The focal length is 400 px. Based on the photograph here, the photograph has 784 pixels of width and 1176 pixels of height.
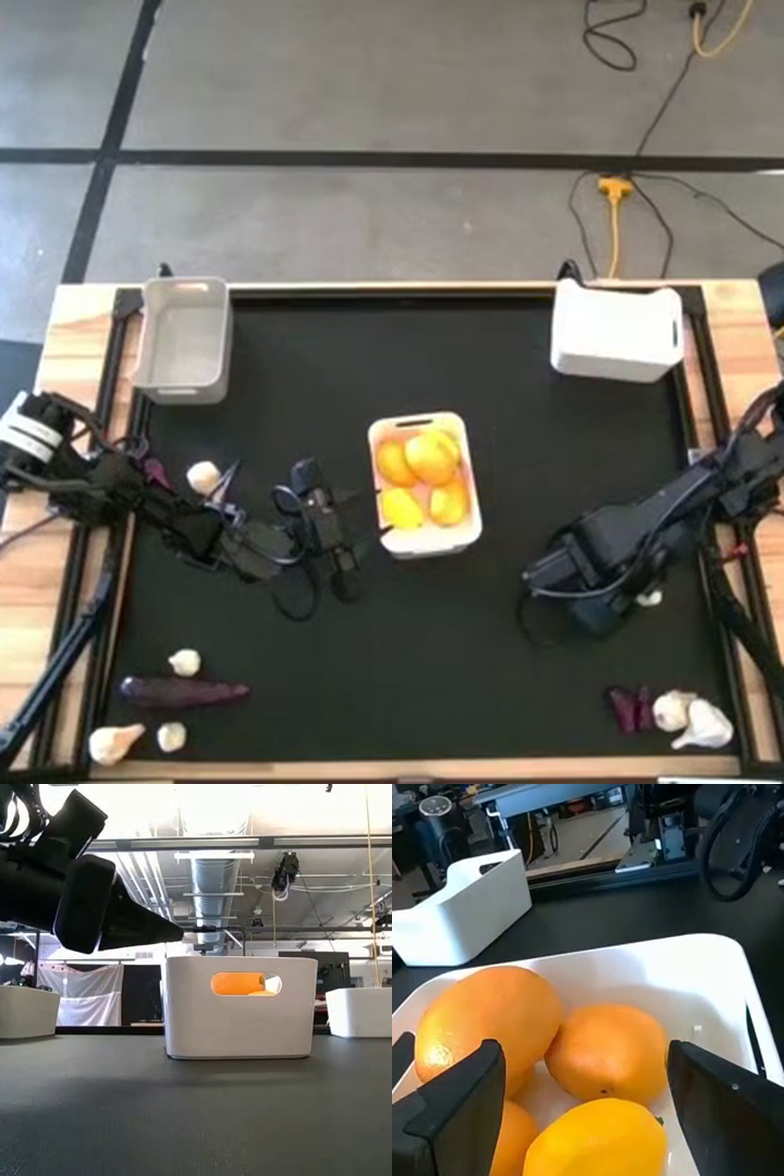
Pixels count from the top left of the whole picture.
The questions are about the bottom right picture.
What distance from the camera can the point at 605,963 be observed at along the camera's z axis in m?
0.23

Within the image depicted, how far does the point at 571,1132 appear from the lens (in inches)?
6.76

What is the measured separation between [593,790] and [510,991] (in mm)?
755

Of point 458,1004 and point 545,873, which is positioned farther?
point 545,873

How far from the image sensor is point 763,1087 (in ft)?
0.26

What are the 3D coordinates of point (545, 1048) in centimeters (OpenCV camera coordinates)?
(-2.4, 3.8, 21.9)

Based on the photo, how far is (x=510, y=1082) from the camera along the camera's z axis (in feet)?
0.68

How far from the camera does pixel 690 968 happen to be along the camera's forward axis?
217 millimetres

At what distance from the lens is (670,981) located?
0.22 m

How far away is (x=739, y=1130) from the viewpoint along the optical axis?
75mm

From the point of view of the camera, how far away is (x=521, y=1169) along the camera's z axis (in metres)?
0.18

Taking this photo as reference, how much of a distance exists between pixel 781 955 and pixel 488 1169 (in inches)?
11.92

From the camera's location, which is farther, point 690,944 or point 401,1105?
point 690,944

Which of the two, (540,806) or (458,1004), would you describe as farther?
(540,806)

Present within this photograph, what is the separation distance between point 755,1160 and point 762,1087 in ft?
0.05

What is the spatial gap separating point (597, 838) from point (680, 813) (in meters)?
3.17

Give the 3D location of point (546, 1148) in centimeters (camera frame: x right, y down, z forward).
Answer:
(-1.8, 7.3, 16.8)
